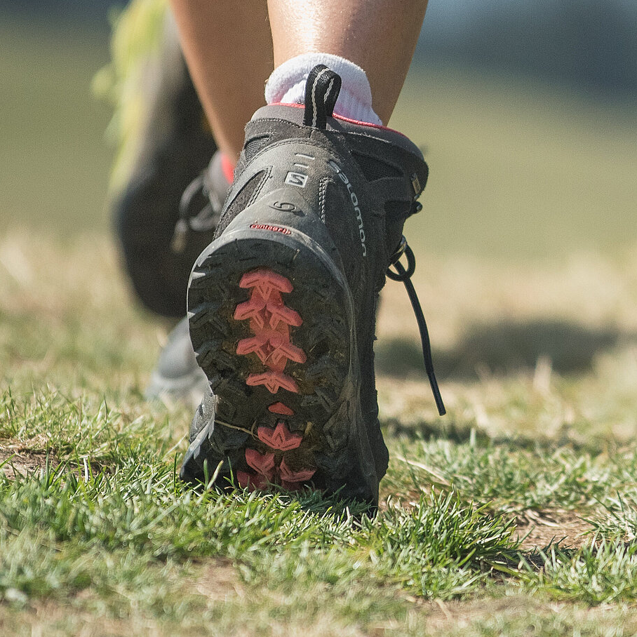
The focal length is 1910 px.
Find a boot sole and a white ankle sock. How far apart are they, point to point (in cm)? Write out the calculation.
Boot sole: at (278, 367), depth ≈ 108.9 cm
White ankle sock: at (342, 69), depth ≈ 114.0 cm
Offset across the image ≈ 17.8 cm
Depth offset = 114.0 − 108.9 = 5.1 cm
Total distance = √(offset across the image² + depth offset²) = √(17.8² + 5.1²) = 18.5 cm
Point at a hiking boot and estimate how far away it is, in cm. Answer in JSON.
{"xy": [302, 302], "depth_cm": 107.1}
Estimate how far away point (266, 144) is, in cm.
114.9
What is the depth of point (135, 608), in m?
1.01
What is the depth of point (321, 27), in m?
1.15
